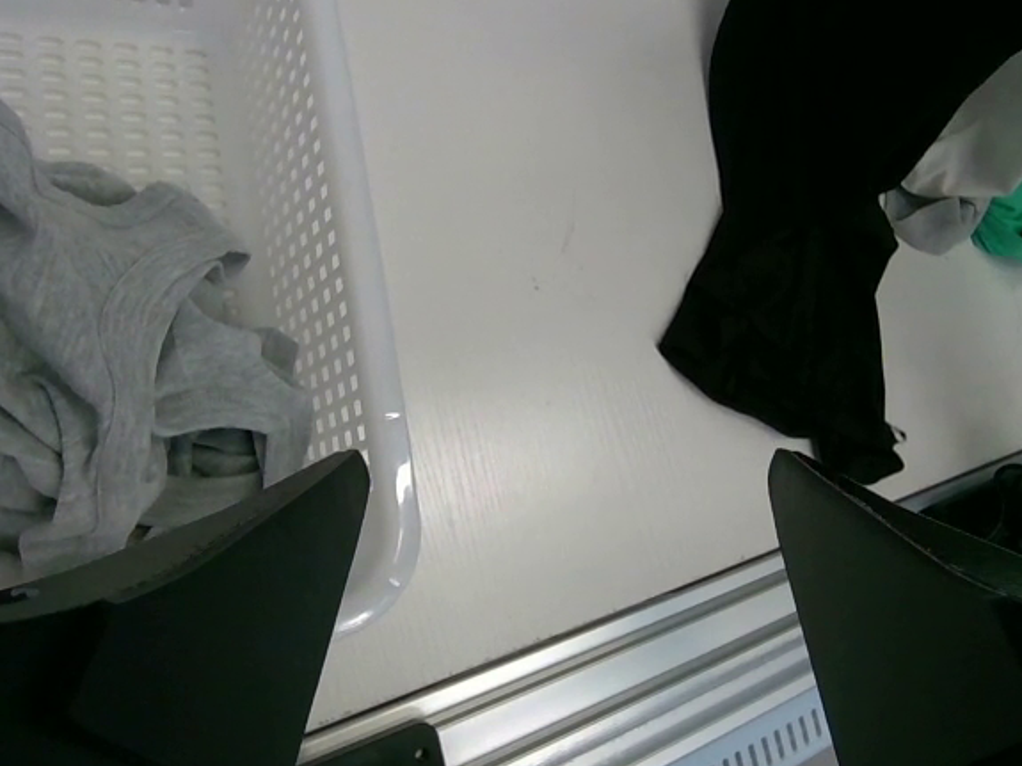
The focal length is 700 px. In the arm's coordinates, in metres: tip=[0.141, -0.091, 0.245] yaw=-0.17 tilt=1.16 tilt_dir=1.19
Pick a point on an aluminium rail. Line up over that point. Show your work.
Aluminium rail: pixel (676, 674)
Where the gripper would land: (418, 499)
Gap right in the image ≈ 0.186 m
Gap up in the image ≈ -0.095 m
Image right, in the arm's axes = (cos(yaw), sin(yaw)) = (cos(-0.17), sin(-0.17)) = (0.986, -0.169)
Image up, in the arm's axes = (-sin(yaw), cos(yaw)) = (0.169, 0.986)
Move = gap right × image right + gap up × image up = 0.186 × (0.986, -0.169) + (-0.095) × (0.169, 0.986) = (0.167, -0.125) m
Target = tip + move = (0.141, -0.091) + (0.167, -0.125) = (0.308, -0.216) m
Length of the move = √(0.167² + (-0.125)²) = 0.209 m
Lined up to begin with (within 0.02 m)? 0.209 ≥ 0.02, so no
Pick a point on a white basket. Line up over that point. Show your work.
White basket: pixel (356, 299)
Where the gripper would land: (418, 499)
Gap right in the image ≈ -0.028 m
Gap up in the image ≈ 0.079 m
Image right, in the arm's axes = (cos(yaw), sin(yaw)) = (cos(-0.17), sin(-0.17)) = (0.986, -0.169)
Image up, in the arm's axes = (-sin(yaw), cos(yaw)) = (0.169, 0.986)
Move = gap right × image right + gap up × image up = -0.028 × (0.986, -0.169) + 0.079 × (0.169, 0.986) = (-0.014, 0.083) m
Target = tip + move = (0.141, -0.091) + (-0.014, 0.083) = (0.127, -0.008) m
Length of the move = √((-0.014)² + 0.083²) = 0.084 m
Lined up to begin with (within 0.02 m)? 0.084 ≥ 0.02, so no
